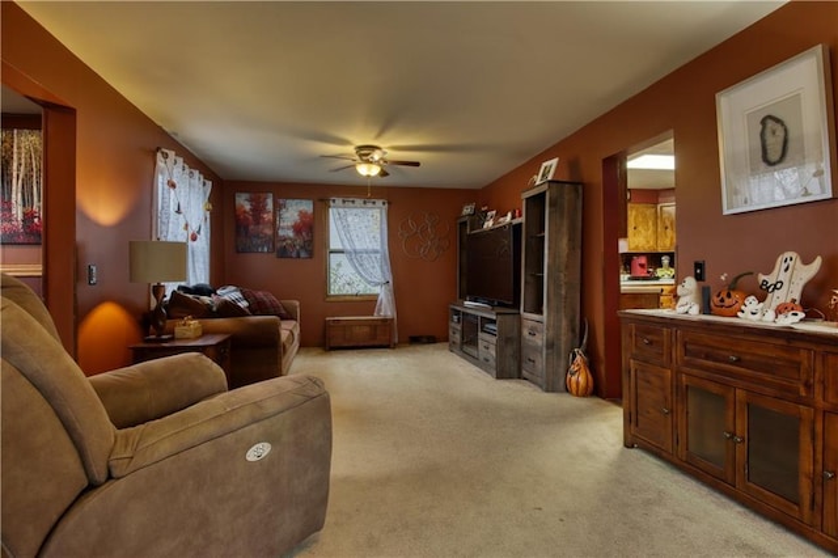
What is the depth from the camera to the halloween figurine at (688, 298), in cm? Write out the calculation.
Edge pixels: (689, 276), (688, 314)
Physical size across the view: about 21.6 cm
Size in the image = sqrt((689 - 688)^2 + (314 - 276)^2) = 38 px
Focal length: about 430 px
Depth = focal length * physical size / size in the image = 430 * 21.6 / 38 = 244.4 cm
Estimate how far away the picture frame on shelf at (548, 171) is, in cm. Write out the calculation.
Edge pixels: (558, 157), (535, 184)
Physical size across the view: about 34.3 cm
Size in the image = sqrt((558 - 535)^2 + (184 - 157)^2) = 35 px
Depth = focal length * physical size / size in the image = 430 * 34.3 / 35 = 421.4 cm
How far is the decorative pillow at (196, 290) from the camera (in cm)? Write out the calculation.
Edge pixels: (177, 287), (215, 291)
Physical size across the view: about 38.9 cm
Size in the image = sqrt((215 - 177)^2 + (291 - 287)^2) = 38 px
Depth = focal length * physical size / size in the image = 430 * 38.9 / 38 = 440.2 cm
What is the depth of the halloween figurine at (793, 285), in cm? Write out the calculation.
Edge pixels: (762, 312), (822, 257)
Physical size across the view: about 37.6 cm
Size in the image = sqrt((822 - 762)^2 + (312 - 257)^2) = 81 px
Depth = focal length * physical size / size in the image = 430 * 37.6 / 81 = 199.6 cm
